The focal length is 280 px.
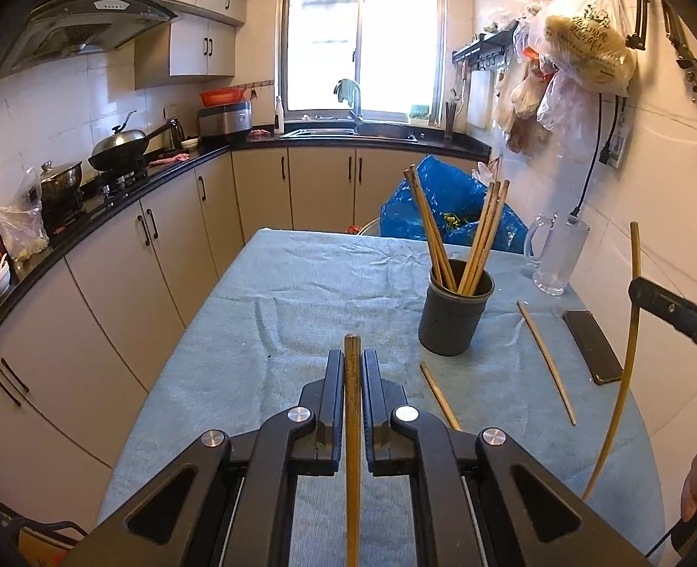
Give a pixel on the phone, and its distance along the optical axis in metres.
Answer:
[592,346], 0.328 metres

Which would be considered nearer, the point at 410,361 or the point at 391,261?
the point at 410,361

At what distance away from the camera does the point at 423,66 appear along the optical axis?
1.473 m

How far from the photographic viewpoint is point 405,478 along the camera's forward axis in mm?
218

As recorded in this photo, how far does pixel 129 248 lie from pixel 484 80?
6.076 feet

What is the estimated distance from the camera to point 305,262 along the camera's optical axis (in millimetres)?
502

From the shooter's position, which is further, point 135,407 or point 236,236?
point 236,236

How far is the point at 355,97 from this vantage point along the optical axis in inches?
57.99

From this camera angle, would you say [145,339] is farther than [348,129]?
No

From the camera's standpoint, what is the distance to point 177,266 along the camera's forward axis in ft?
3.617

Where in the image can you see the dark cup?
(454,316)

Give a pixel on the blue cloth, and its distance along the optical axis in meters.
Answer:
(308, 300), 0.421 meters

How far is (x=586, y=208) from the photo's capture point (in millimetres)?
526

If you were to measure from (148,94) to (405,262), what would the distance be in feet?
5.940

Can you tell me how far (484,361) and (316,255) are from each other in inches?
13.48

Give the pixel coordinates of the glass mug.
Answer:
[556, 254]

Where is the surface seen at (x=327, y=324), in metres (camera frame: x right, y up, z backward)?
(-0.029, -0.056, -0.385)

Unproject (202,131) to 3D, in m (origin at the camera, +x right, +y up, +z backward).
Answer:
(-0.849, 0.878, -1.302)

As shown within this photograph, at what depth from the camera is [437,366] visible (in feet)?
1.080

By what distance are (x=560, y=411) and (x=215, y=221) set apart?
1584mm

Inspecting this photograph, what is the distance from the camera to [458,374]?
12.53 inches
